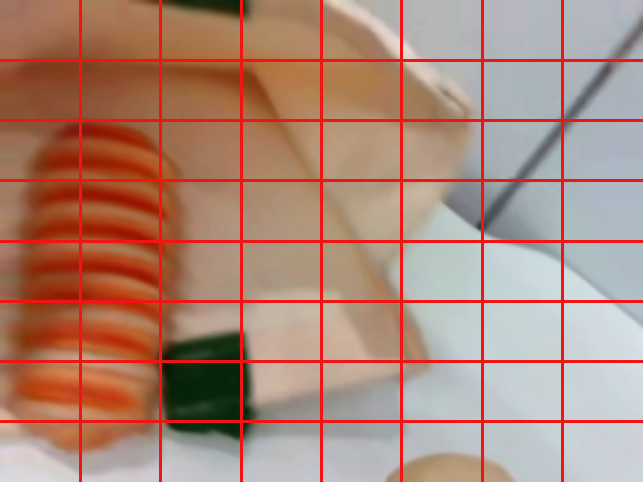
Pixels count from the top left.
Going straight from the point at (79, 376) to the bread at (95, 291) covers 0.04m.
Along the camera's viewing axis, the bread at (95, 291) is 0.25m out.
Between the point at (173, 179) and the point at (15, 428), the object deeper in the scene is the point at (173, 179).
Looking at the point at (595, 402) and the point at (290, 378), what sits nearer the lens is the point at (290, 378).
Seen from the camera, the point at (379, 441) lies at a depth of 0.28m.
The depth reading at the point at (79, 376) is 0.23m.
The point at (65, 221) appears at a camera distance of 0.27m.
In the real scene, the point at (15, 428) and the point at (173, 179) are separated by 0.13m, point to point.
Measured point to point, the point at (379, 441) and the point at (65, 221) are 0.17m apart.
